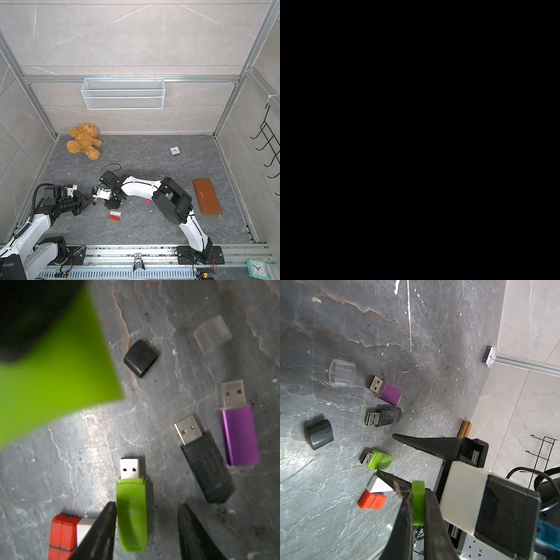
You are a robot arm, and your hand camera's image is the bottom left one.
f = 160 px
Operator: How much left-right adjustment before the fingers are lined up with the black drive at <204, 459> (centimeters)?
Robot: 3.1 to the right
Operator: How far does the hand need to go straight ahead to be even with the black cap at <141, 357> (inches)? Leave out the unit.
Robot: 1.4
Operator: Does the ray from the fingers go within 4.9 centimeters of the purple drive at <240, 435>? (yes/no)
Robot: No.
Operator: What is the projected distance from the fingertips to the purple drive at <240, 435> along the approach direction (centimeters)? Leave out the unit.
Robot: 1.4
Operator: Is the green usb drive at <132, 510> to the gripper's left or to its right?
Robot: left
